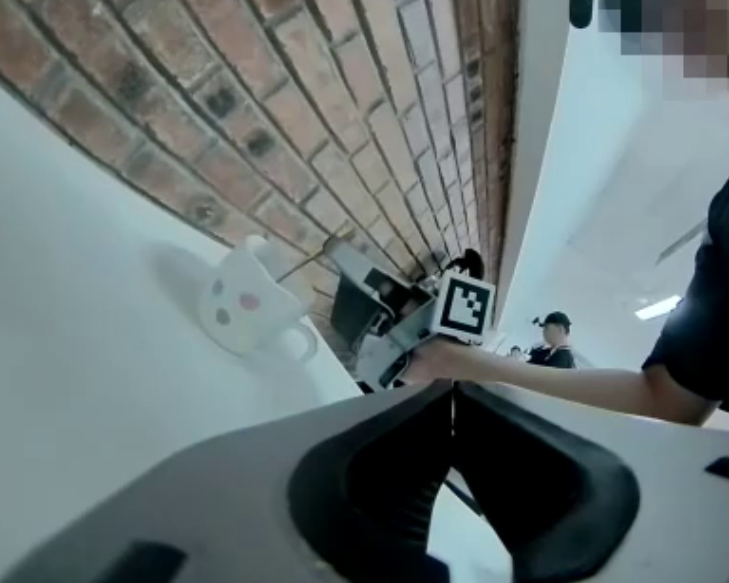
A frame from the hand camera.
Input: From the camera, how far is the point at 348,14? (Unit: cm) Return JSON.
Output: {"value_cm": 28}
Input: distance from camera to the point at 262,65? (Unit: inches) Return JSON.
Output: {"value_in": 11}
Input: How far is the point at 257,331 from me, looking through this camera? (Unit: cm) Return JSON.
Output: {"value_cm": 29}
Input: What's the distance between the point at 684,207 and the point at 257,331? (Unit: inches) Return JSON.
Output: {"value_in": 129}
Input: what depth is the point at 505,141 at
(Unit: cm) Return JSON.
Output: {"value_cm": 71}
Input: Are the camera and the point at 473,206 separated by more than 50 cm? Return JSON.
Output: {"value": true}
